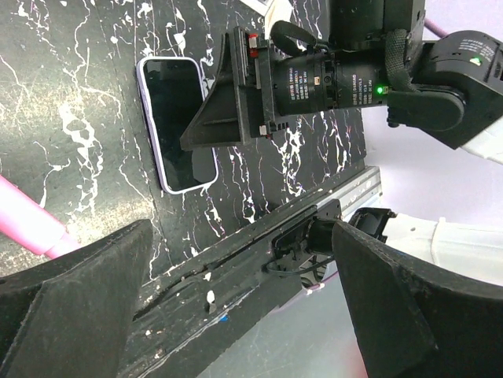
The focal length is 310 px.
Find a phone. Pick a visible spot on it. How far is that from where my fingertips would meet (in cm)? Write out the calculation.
Where the fingertips would meet: at (241, 229), depth ≈ 14.9 cm
Phone: at (170, 84), depth ≈ 35.0 cm
Ahead = object depth - fingertip depth = 35.0 - 14.9 = 20.1 cm
Right of the fingertips ≈ -8.4 cm
Down from the fingertips ≈ -14.0 cm
Total distance = √(ahead² + right² + down²) = √(20.1² + (-8.4)² + (-14.0)²) = 25.9 cm
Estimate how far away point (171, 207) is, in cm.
36.2
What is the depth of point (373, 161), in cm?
72.3
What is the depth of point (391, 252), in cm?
10.3
